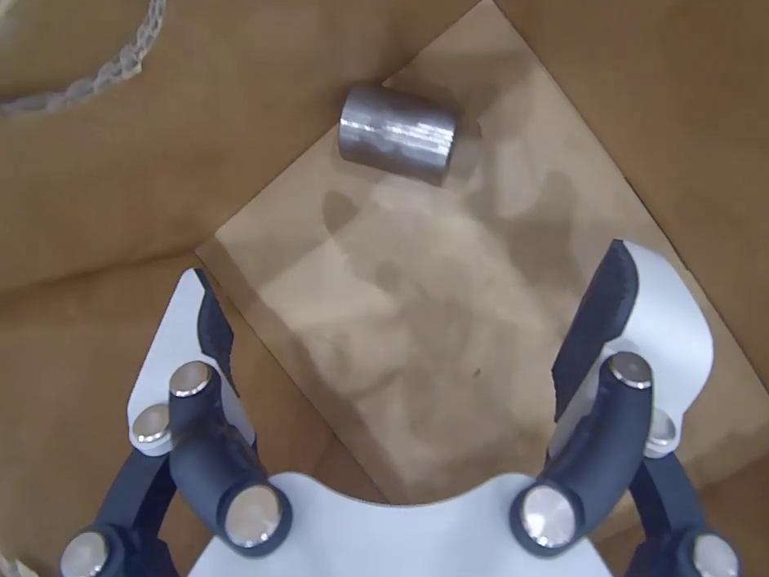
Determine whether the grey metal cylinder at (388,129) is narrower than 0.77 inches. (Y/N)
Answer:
N
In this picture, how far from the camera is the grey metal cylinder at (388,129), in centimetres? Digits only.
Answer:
18.0
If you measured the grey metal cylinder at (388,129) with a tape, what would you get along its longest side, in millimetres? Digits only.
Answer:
55
